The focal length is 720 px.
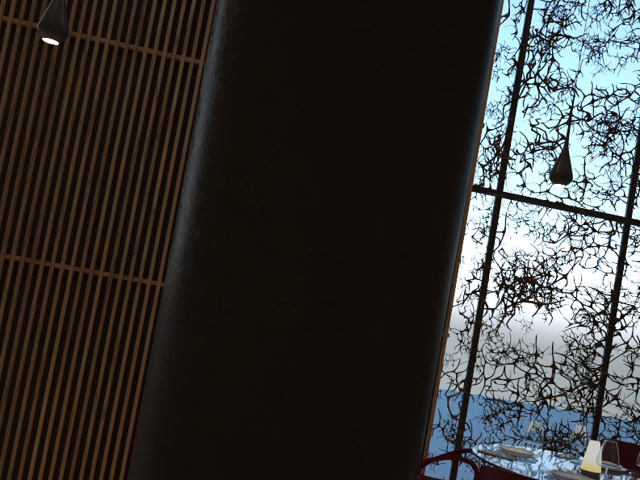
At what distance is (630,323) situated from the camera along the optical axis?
701 centimetres

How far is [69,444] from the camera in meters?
5.80

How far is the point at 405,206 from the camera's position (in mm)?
639

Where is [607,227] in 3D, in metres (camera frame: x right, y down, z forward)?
(2.85, -0.12, 7.05)

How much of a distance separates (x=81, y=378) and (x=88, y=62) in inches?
104

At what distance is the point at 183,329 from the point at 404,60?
12.3 inches

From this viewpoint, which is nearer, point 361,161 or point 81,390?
point 361,161

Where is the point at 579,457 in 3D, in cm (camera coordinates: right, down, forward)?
(212, 177, 571)

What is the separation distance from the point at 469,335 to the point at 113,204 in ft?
11.3

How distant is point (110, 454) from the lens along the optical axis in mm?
5885

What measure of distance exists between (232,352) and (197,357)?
4cm

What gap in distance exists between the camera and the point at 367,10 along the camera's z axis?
634mm

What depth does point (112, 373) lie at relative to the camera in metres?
5.89

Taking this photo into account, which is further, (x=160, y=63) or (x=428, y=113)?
(x=160, y=63)

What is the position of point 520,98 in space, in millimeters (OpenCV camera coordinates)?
(1968, -1380, 7039)

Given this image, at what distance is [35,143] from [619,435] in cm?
601

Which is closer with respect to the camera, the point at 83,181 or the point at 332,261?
the point at 332,261

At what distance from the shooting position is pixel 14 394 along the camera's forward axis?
578 centimetres

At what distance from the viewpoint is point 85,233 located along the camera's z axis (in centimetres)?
600

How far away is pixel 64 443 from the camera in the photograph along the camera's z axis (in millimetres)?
5845

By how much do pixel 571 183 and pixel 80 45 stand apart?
4581mm

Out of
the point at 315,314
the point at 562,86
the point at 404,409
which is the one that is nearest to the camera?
the point at 315,314

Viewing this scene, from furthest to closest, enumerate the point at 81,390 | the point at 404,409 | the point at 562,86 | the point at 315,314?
the point at 562,86
the point at 81,390
the point at 404,409
the point at 315,314
